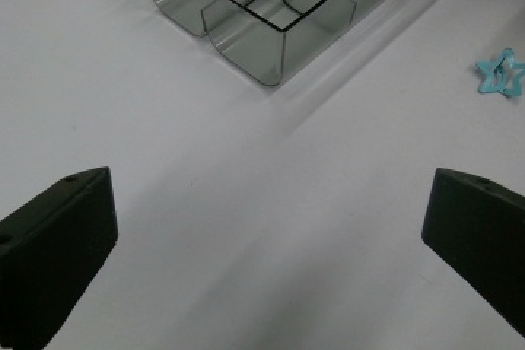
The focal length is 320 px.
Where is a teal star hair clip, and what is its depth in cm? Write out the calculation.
Position in the image: (498, 83)
Edges: (507, 48), (507, 95)
Size in the image = 95 - 48 = 47 px
Real size ≈ 2.6 cm
Distance = focal length * real size / size in the image = 320 * 2.6 / 47 = 17.7 cm
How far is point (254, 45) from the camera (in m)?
0.162
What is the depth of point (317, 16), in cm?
15.0
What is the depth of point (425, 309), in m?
0.129
